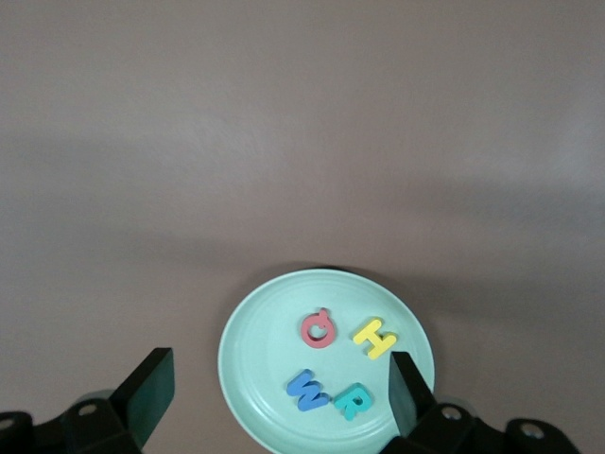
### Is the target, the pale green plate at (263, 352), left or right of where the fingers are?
Looks like left.

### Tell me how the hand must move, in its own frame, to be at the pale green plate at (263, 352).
Move the gripper 3.2 cm left, 7.6 cm down and 19.4 cm forward.

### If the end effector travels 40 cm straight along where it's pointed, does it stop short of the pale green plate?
no

